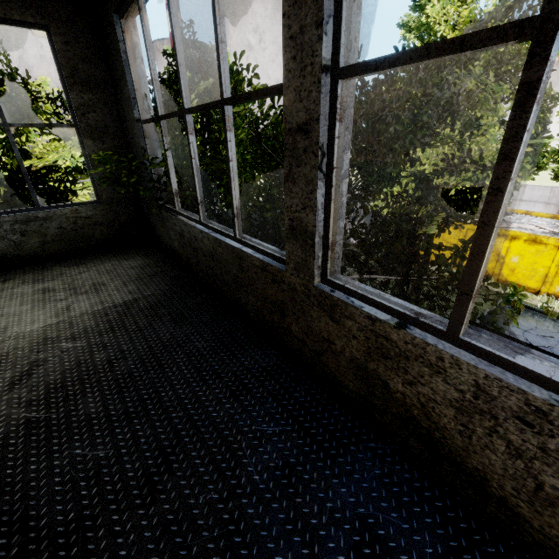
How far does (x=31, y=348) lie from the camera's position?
2.96m

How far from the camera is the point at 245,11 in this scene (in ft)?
235

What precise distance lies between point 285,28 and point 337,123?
64 centimetres

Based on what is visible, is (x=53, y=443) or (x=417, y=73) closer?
(x=53, y=443)

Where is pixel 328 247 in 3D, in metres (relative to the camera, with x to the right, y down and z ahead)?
(0.35, -0.23, 1.99)

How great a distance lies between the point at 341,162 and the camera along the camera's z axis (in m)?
1.78

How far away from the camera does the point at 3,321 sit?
3.43 meters

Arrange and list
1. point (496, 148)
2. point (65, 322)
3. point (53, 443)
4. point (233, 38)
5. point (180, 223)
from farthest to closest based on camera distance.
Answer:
1. point (233, 38)
2. point (496, 148)
3. point (180, 223)
4. point (65, 322)
5. point (53, 443)

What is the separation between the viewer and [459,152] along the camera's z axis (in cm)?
686

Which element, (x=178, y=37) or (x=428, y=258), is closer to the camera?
(x=178, y=37)

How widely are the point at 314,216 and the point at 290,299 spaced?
0.82 meters

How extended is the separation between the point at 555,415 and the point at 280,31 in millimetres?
98874

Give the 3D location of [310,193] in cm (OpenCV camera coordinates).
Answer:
(21, -58, 188)

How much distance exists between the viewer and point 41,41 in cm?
4862

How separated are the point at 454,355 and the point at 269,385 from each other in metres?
1.51

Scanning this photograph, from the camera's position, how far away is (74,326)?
10.9 ft

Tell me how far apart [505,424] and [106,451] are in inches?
94.6

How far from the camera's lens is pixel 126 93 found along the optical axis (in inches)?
175

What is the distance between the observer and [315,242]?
1982 mm

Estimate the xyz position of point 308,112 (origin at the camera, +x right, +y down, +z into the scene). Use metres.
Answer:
(0.18, -1.02, 1.70)

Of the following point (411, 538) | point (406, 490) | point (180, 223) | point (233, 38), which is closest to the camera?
point (411, 538)

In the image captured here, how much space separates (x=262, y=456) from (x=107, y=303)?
9.92 ft

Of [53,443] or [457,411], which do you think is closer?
[457,411]
